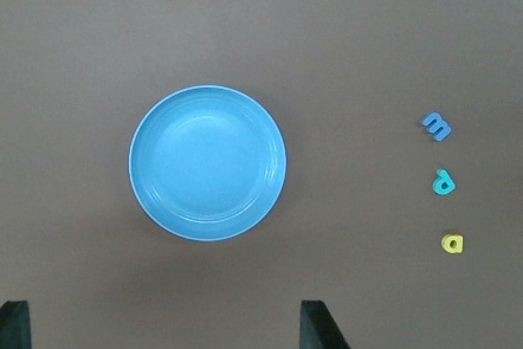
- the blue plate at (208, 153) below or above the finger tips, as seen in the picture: above
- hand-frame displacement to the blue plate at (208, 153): right 2.7 cm, then up 0.5 cm, then forward 43.0 cm
